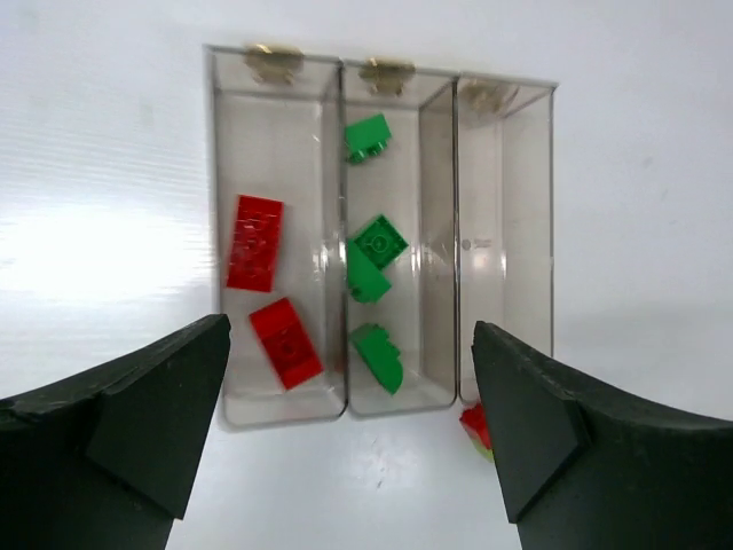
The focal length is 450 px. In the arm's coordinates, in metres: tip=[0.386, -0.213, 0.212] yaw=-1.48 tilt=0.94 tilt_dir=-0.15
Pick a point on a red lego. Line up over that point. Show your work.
Red lego: at (276, 323)
Where the gripper would land: (282, 306)
Error right in the picture ≈ -0.004 m
Error up in the picture ≈ -0.011 m
Picture right, in the arm's axes = (cos(yaw), sin(yaw)) = (cos(-1.48), sin(-1.48)) = (0.091, -0.996)
Picture up, in the arm's axes = (-sin(yaw), cos(yaw)) = (0.996, 0.091)
Move = error right * picture right + error up * picture up = -0.004 * (0.091, -0.996) + (-0.011) * (0.996, 0.091) = (-0.011, 0.003) m
Goal = tip + move = (0.386, -0.213) + (-0.011, 0.003) = (0.375, -0.210) m
Length of the move = sqrt((-0.011)^2 + 0.003^2) = 0.011 m
Already lined up (within 0.02 m)? 0.011 < 0.02, so yes
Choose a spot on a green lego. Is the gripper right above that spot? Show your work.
Green lego: at (368, 136)
Where the gripper would land: (282, 306)
Error right in the picture ≈ 0.056 m
Error up in the picture ≈ 0.119 m
Picture right, in the arm's axes = (cos(yaw), sin(yaw)) = (cos(-1.48), sin(-1.48)) = (0.091, -0.996)
Picture up, in the arm's axes = (-sin(yaw), cos(yaw)) = (0.996, 0.091)
Move = error right * picture right + error up * picture up = 0.056 * (0.091, -0.996) + 0.119 * (0.996, 0.091) = (0.124, -0.045) m
Goal = tip + move = (0.386, -0.213) + (0.124, -0.045) = (0.510, -0.258) m
Length of the move = sqrt(0.124^2 + (-0.045)^2) = 0.132 m
Lined up (within 0.02 m)? 0.132 >= 0.02, so no
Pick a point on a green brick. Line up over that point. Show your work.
Green brick: at (378, 240)
Where the gripper would land: (282, 306)
Error right in the picture ≈ 0.070 m
Error up in the picture ≈ 0.049 m
Picture right, in the arm's axes = (cos(yaw), sin(yaw)) = (cos(-1.48), sin(-1.48)) = (0.091, -0.996)
Picture up, in the arm's axes = (-sin(yaw), cos(yaw)) = (0.996, 0.091)
Move = error right * picture right + error up * picture up = 0.070 * (0.091, -0.996) + 0.049 * (0.996, 0.091) = (0.055, -0.065) m
Goal = tip + move = (0.386, -0.213) + (0.055, -0.065) = (0.441, -0.278) m
Length of the move = sqrt(0.055^2 + (-0.065)^2) = 0.085 m
Already lined up (within 0.02 m)? 0.085 >= 0.02, so no
